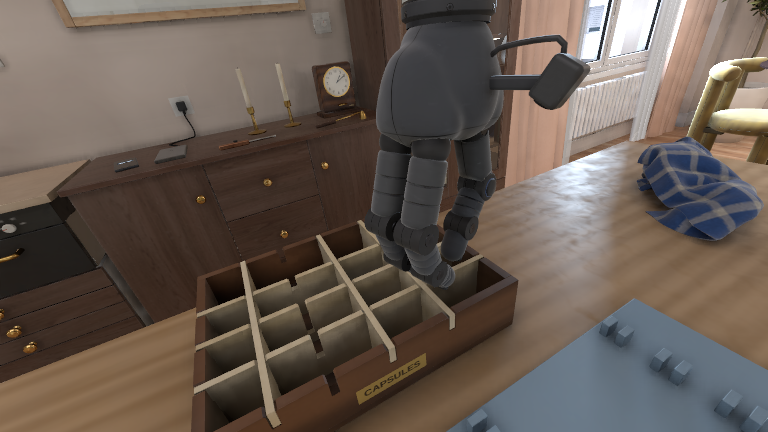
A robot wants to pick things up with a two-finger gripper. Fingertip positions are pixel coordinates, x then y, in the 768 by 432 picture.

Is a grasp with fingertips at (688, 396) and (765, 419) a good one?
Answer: No

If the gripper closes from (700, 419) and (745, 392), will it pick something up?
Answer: Yes

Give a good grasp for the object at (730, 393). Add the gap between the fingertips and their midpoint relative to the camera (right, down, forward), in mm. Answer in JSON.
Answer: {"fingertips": [[701, 427], [748, 388]], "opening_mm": 63, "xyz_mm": [266, 149, 238]}

